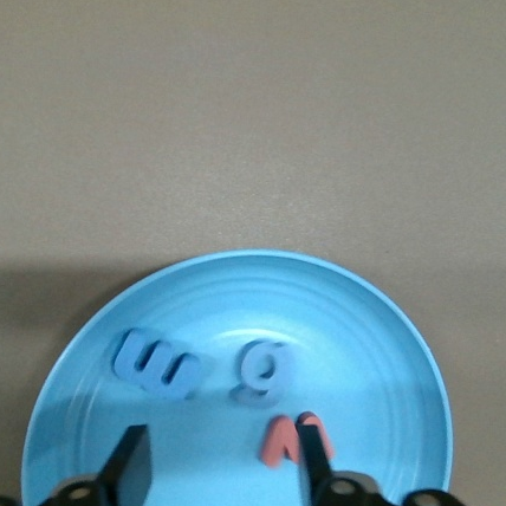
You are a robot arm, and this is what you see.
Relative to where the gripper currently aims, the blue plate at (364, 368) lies 2.7 in to the right and 0.2 in up.
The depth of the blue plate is 9.1 in.
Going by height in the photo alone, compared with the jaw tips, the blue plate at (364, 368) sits higher.
